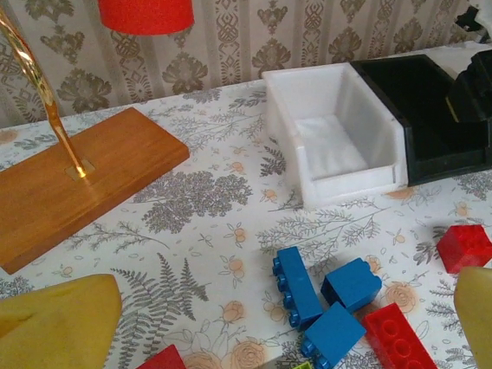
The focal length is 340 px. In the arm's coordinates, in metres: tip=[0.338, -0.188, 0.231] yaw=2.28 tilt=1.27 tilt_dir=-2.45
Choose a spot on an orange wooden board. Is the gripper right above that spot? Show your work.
Orange wooden board: at (78, 182)
Spot straight below the gripper: below the image
Offset right in the image ≈ -0.214 m
Offset up in the image ≈ 0.208 m
Image right, in the arm's axes = (cos(yaw), sin(yaw)) = (cos(2.28), sin(2.28)) = (-0.651, 0.759)
Image up, in the arm's axes = (-sin(yaw), cos(yaw)) = (-0.759, -0.651)
Move = offset right × image right + offset up × image up = -0.214 × (-0.651, 0.759) + 0.208 × (-0.759, -0.651) = (-0.019, -0.298) m
Target = tip + move = (0.338, -0.188) + (-0.019, -0.298) = (0.319, -0.486) m
Distance to move = √((-0.019)² + (-0.298)²) = 0.299 m
Lined up (within 0.02 m)? 0.299 ≥ 0.02, so no
